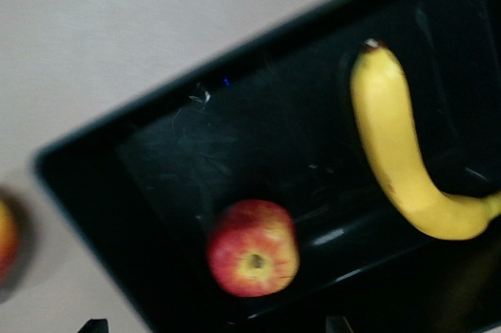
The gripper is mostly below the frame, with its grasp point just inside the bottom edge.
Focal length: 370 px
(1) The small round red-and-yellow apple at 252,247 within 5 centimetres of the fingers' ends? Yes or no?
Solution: no
